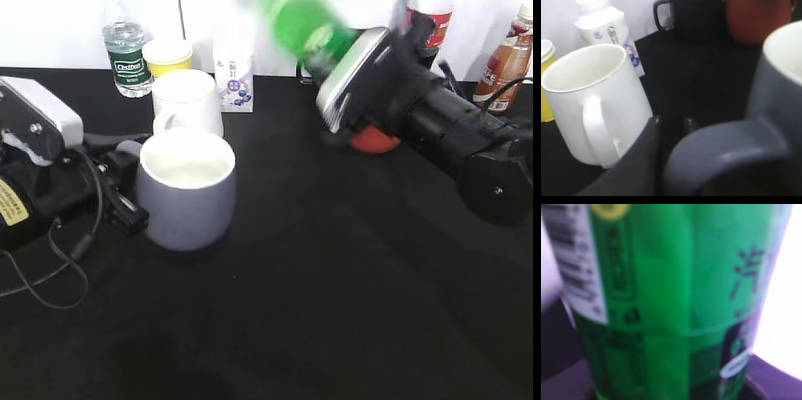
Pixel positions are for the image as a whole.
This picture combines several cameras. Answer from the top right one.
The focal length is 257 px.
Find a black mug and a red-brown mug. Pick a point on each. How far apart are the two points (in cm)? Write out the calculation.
Black mug: pixel (700, 5), depth ≈ 39.0 cm
Red-brown mug: pixel (758, 5), depth ≈ 33.8 cm
Gap across the image ≈ 6.9 cm
Depth gap = 39.0 - 33.8 = 5.2 cm
Distance = sqrt(gap across the image^2 + depth gap^2) = sqrt(6.9^2 + 5.2^2) = 8.6 cm
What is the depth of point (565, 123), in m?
0.222
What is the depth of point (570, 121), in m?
0.218
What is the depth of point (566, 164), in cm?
25.1
